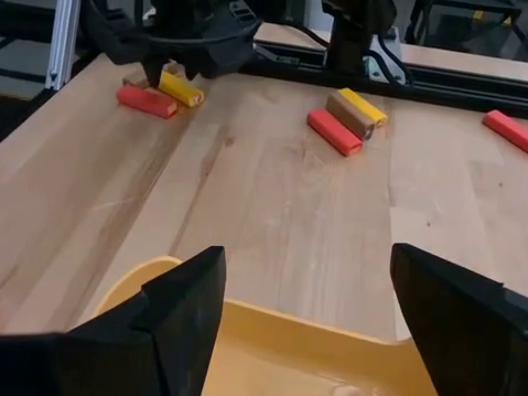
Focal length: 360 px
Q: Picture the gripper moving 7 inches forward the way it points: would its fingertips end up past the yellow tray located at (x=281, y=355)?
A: yep
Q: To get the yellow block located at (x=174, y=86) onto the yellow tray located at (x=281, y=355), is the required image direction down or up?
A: down
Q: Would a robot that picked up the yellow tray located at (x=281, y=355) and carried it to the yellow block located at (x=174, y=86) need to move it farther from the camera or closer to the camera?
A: farther
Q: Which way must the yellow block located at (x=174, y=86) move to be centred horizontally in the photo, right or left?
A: right
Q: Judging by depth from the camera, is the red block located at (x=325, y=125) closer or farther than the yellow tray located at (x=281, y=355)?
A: farther
